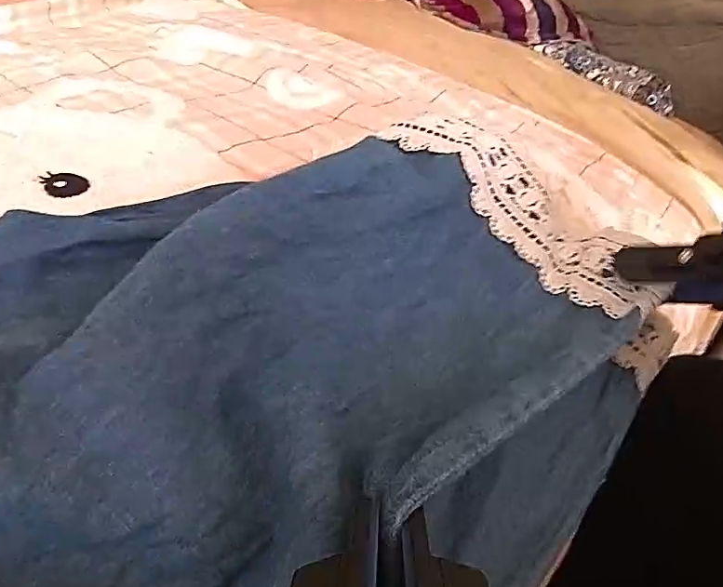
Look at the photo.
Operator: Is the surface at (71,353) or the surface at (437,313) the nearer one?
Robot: The surface at (71,353)
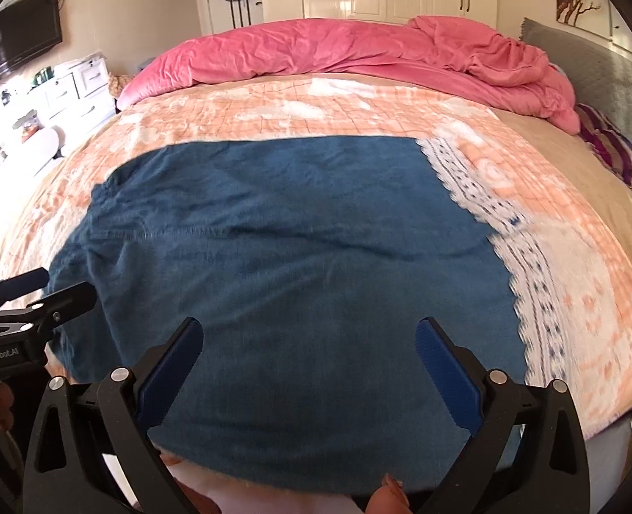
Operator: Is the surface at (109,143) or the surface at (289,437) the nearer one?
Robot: The surface at (289,437)
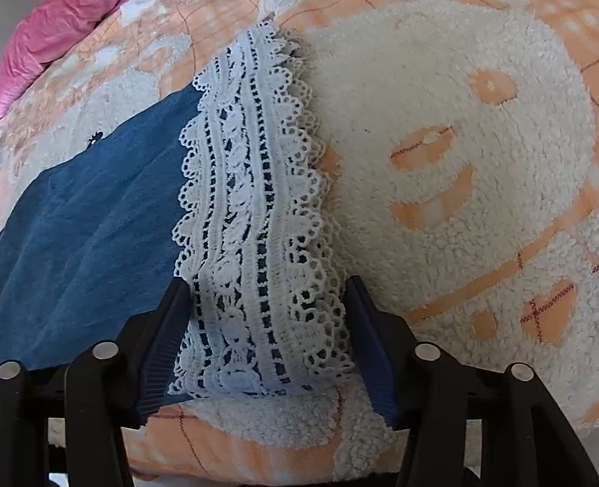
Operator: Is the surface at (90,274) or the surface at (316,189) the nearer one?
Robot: The surface at (316,189)
